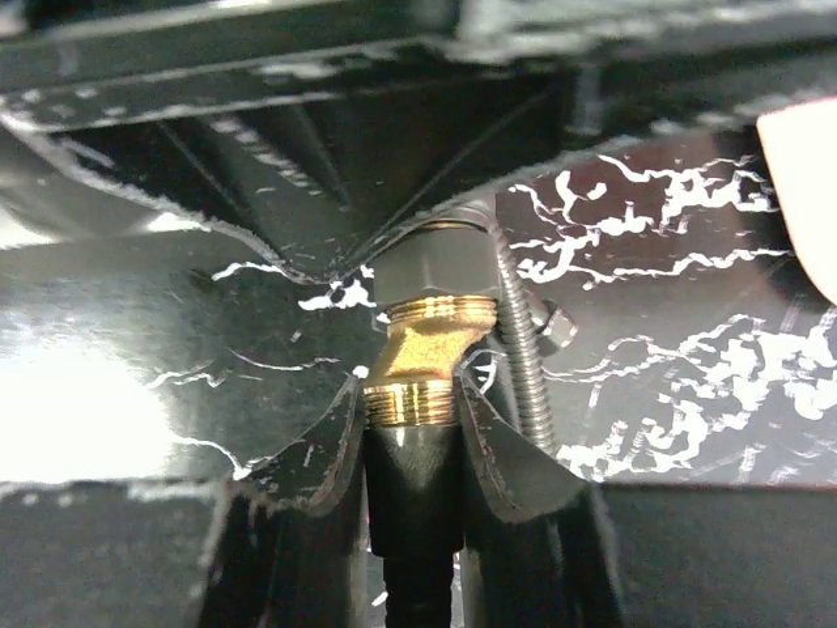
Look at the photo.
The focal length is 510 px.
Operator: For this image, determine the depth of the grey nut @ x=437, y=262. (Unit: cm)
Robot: 10.7
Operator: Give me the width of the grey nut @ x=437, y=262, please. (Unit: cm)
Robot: 1.4
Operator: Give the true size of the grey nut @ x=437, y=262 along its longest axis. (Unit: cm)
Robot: 2.7
